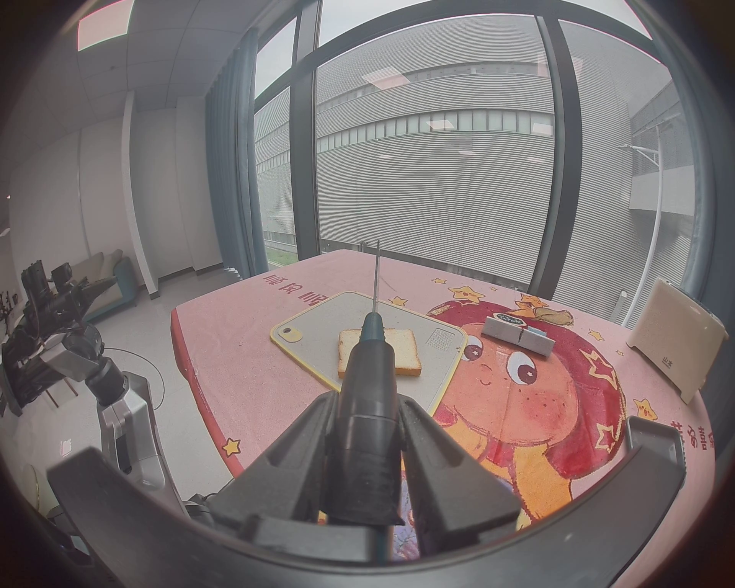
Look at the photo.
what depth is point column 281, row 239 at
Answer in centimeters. ~176.4 centimeters
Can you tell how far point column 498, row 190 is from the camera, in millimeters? ~665 millimeters
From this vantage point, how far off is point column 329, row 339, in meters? ~0.271 meters
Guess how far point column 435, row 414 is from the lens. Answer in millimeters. ~173 millimeters
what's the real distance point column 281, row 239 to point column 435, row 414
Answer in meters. ~1.924 meters
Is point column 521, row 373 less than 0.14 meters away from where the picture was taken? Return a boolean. False
